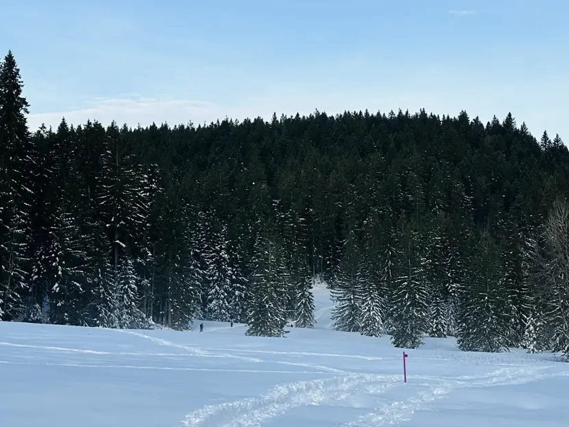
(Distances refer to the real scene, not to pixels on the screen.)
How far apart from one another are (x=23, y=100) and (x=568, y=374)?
44361mm

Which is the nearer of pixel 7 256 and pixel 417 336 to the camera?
pixel 7 256

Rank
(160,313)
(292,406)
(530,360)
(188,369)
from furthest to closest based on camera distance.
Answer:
(160,313) → (530,360) → (188,369) → (292,406)

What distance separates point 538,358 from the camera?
164ft

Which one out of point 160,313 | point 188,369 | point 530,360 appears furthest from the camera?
point 160,313

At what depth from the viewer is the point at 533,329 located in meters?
62.2

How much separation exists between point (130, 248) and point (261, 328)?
13.4 metres

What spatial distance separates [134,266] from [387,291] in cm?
2679

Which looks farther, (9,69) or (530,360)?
(9,69)

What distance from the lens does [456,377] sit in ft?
87.6

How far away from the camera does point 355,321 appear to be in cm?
7725

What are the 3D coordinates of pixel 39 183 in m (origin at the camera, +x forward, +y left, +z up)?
(60.11, 20.21, 2.47)

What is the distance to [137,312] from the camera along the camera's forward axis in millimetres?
61659

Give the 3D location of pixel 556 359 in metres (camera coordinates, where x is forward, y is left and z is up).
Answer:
(51.43, -20.18, -10.81)

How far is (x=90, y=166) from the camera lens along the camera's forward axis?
67966 millimetres

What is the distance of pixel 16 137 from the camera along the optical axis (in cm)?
5504

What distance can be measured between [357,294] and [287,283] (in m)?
8.74

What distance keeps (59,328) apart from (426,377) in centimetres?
1746

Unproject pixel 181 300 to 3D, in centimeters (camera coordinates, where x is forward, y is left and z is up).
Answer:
(7075, 1009, -861)

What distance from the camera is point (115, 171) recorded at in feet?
206

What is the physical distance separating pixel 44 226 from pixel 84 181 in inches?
300

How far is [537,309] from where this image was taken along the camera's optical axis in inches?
2484
